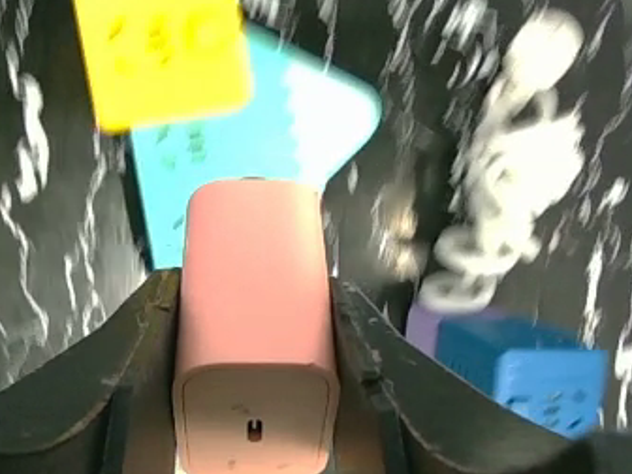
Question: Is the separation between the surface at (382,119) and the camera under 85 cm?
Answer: Yep

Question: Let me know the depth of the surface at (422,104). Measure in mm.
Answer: Estimated at 416 mm.

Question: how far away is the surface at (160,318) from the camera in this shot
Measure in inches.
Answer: Looks like 5 in.

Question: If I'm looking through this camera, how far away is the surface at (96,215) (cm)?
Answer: It's about 35 cm away.

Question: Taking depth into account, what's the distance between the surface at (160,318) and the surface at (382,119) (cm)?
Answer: The distance is about 31 cm.

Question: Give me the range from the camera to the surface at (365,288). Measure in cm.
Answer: About 42 cm from the camera.

